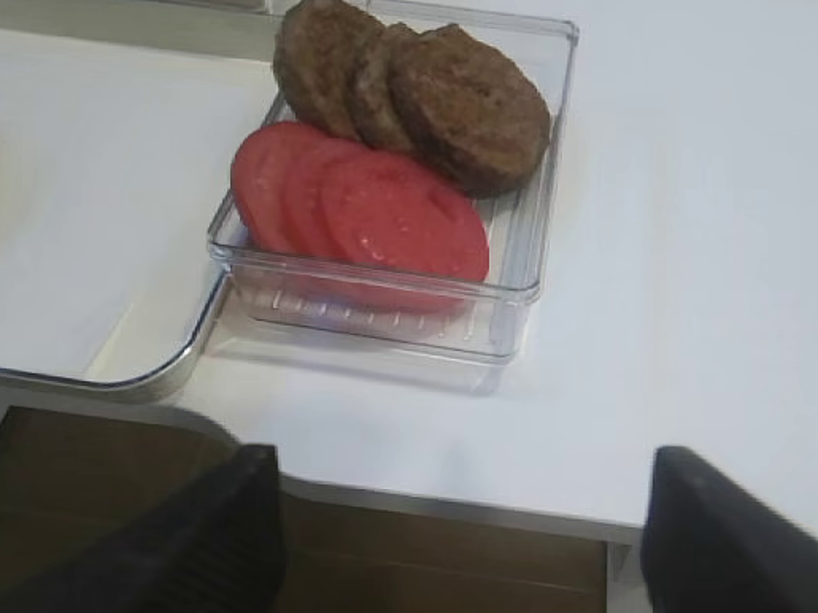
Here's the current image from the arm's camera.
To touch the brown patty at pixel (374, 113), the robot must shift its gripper 4.1 cm left, 3.4 cm up and 26.9 cm forward.
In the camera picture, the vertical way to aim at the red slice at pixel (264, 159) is up.
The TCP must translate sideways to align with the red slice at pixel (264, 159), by 8.4 cm left.
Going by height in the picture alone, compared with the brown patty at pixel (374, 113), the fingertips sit lower.
